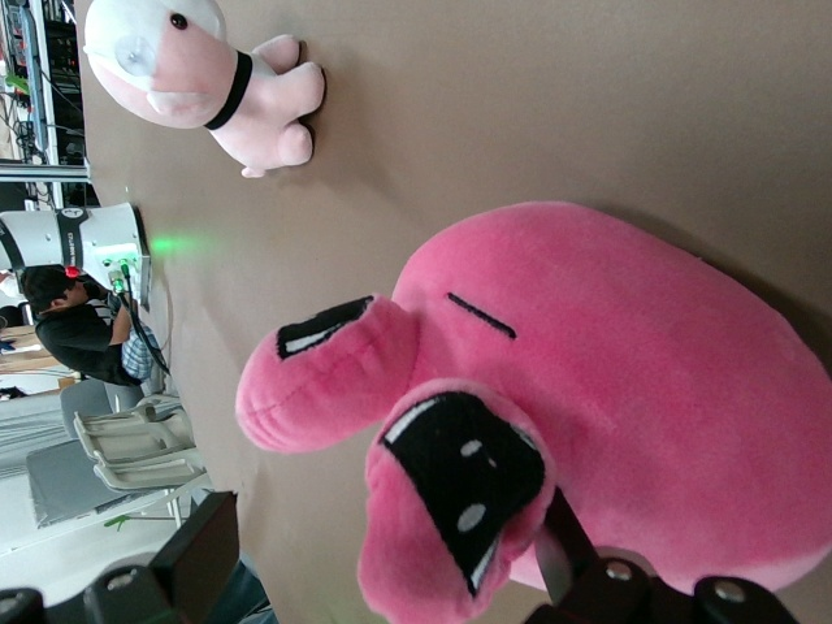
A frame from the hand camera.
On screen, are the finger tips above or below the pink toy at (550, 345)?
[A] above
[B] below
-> B
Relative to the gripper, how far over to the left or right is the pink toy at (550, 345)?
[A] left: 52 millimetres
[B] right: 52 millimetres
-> B
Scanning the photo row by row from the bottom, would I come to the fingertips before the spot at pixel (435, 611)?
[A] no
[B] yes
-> A
